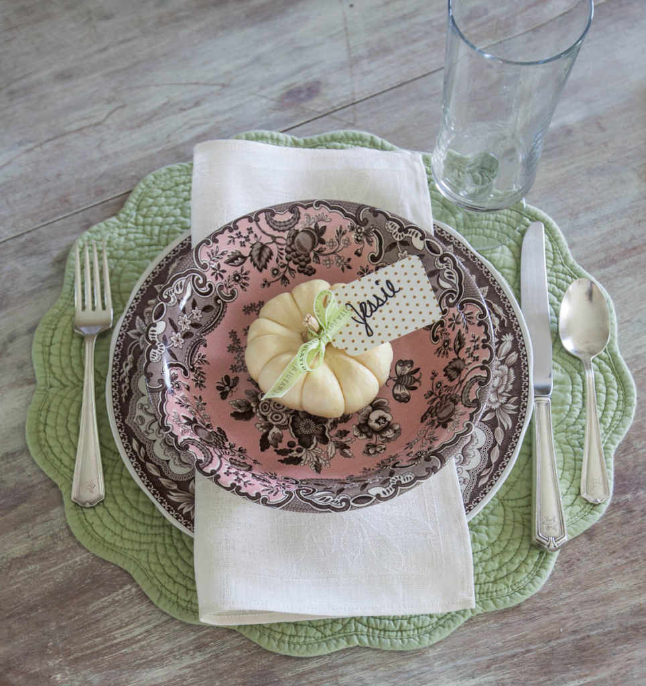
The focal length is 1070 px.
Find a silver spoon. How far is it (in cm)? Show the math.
Location: (586, 346)
Endpoints: (582, 279), (596, 503)
Size in the image = √((596 − 582)² + (503 − 279)²) = 224 px
Actual size ≈ 15.2 cm
Distance from the camera = focal length × actual size / size in the image = 1070 × 15.2 / 224 = 72.6 cm
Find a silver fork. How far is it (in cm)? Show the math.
Location: (90, 329)
Endpoints: (88, 506), (92, 244)
Size in the image = √((92 − 88)² + (506 − 244)²) = 262 px
Actual size ≈ 17.1 cm
Distance from the camera = focal length × actual size / size in the image = 1070 × 17.1 / 262 = 69.8 cm
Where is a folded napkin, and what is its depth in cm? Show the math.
Location: (321, 544)
Endpoints: (297, 150), (338, 617)
Size in the image = √((338 − 297)² + (617 − 150)²) = 469 px
Actual size ≈ 28.3 cm
Distance from the camera = focal length × actual size / size in the image = 1070 × 28.3 / 469 = 64.6 cm
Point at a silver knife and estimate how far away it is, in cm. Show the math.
Location: (542, 392)
Endpoints: (531, 224), (551, 551)
Size in the image = √((551 − 531)² + (551 − 224)²) = 328 px
Actual size ≈ 21.2 cm
Distance from the camera = focal length × actual size / size in the image = 1070 × 21.2 / 328 = 69.2 cm
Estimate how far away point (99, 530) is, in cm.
68.2
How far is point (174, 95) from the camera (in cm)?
82.7
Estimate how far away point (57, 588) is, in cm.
67.9
